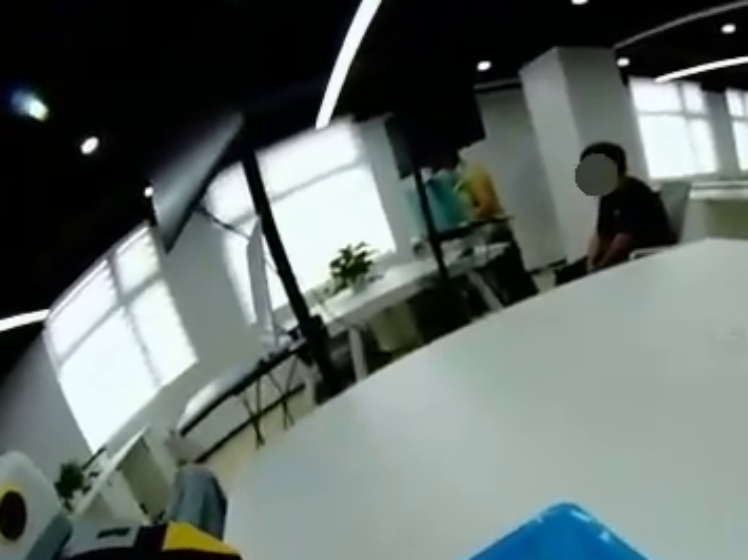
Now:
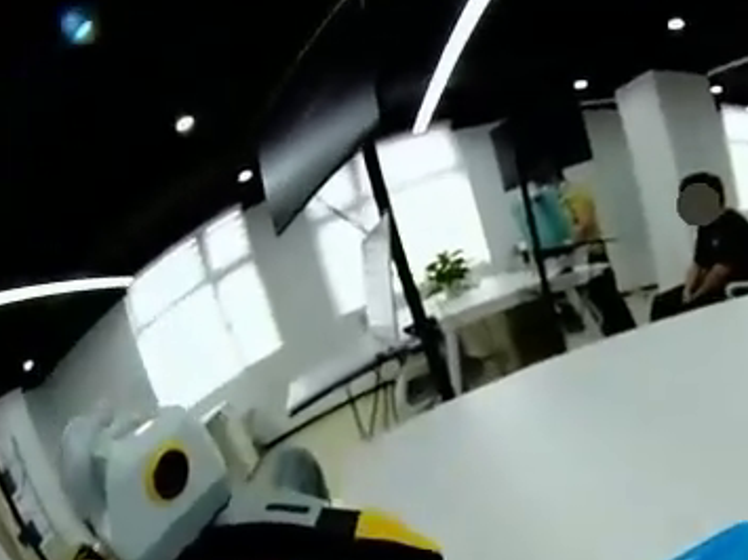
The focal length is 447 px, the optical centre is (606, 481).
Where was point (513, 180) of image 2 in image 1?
[407, 167]
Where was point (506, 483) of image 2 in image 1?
[366, 479]
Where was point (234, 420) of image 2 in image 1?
[156, 444]
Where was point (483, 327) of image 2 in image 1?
[390, 319]
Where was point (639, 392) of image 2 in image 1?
[508, 368]
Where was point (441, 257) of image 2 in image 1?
[344, 252]
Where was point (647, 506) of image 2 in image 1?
[495, 489]
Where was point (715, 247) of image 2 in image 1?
[617, 216]
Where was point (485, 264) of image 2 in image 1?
[391, 254]
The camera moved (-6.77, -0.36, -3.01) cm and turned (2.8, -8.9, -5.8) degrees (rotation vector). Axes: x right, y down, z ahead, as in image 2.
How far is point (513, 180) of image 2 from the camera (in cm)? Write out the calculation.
Match in image 1: (407, 167)
Lens distortion: too large to triangulate
Depth by eye ≈ 158.1 cm
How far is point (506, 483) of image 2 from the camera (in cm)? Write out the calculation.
Match in image 1: (366, 479)
Lens distortion: too large to triangulate
Depth by eye ≈ 45.3 cm
